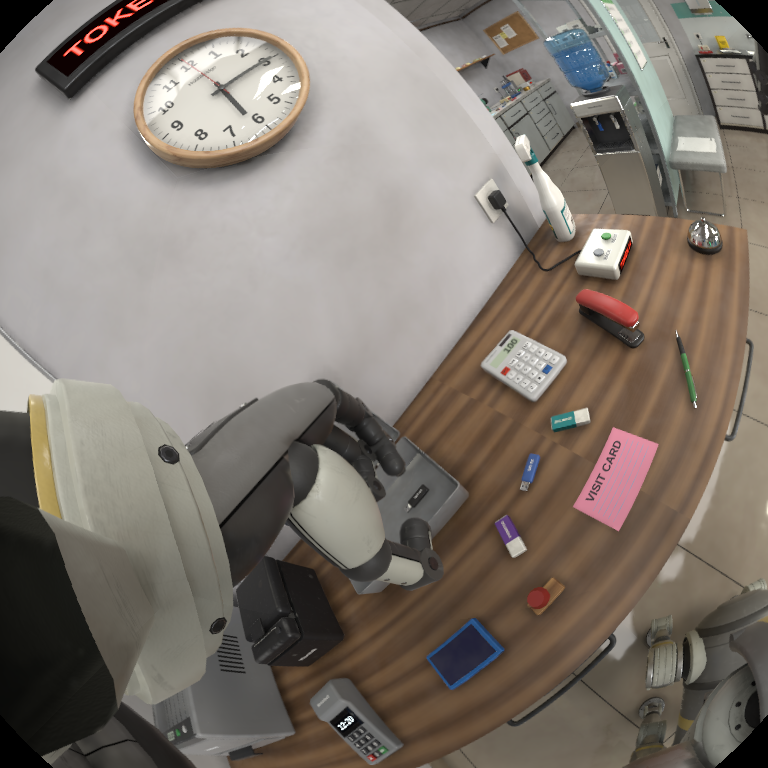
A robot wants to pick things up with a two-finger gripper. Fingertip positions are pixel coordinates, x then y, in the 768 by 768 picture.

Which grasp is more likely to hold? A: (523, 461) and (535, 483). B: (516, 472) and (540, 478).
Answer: B

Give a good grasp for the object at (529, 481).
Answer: [[517, 469], [542, 474]]

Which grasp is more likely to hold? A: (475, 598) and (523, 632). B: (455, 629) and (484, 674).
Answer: B

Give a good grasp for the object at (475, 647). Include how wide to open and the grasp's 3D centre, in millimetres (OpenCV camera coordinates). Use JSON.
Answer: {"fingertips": [[446, 633], [483, 676]], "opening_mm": 90, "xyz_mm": [111, 373, 293]}

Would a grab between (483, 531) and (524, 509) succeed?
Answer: Yes

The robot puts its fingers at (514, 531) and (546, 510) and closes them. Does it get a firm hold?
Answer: No

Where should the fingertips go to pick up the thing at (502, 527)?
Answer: [[498, 545], [525, 528]]

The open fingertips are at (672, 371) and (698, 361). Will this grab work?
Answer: Yes

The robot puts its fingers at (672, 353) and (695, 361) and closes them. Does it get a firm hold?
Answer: Yes

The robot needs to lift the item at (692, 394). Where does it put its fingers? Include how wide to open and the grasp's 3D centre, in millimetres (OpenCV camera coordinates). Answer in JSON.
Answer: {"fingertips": [[673, 371], [698, 363]], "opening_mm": 48, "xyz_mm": [444, -24, 292]}

